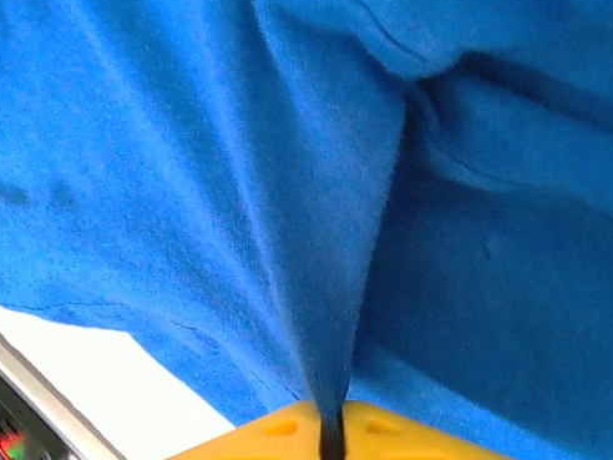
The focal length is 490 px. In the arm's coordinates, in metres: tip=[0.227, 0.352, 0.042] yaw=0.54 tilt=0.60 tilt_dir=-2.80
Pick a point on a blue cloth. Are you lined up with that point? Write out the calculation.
Blue cloth: at (420, 172)
Where the gripper would land if lowered straight down: (381, 374)
Error right in the image ≈ 0.006 m
Error up in the image ≈ 0.045 m
Image right, in the arm's axes = (cos(yaw), sin(yaw)) = (cos(0.54), sin(0.54)) = (0.858, 0.514)
Image up, in the arm's axes = (-sin(yaw), cos(yaw)) = (-0.514, 0.858)
Move = error right × image right + error up × image up = 0.006 × (0.858, 0.514) + 0.045 × (-0.514, 0.858) = (-0.018, 0.042) m
New position = tip + move = (0.227, 0.352) + (-0.018, 0.042) = (0.209, 0.394) m
Distance to move = √((-0.018)² + 0.042²) = 0.046 m
Lined up (within 0.02 m)? 0.046 ≥ 0.02, so no
